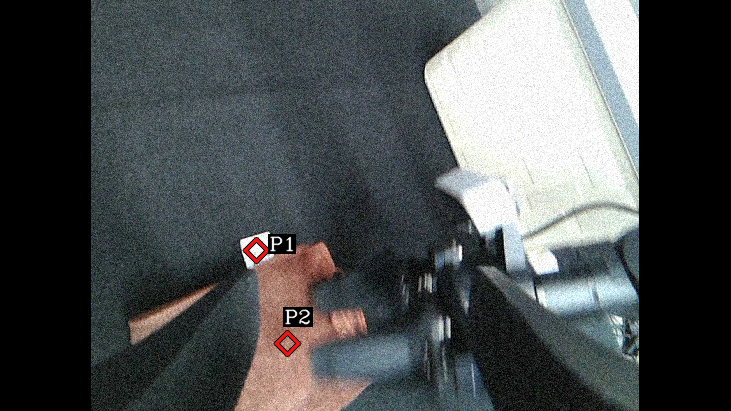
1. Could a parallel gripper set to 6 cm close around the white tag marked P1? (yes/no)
Yes.
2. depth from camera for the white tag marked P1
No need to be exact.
35 cm.
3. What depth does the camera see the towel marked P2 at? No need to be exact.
33 cm.
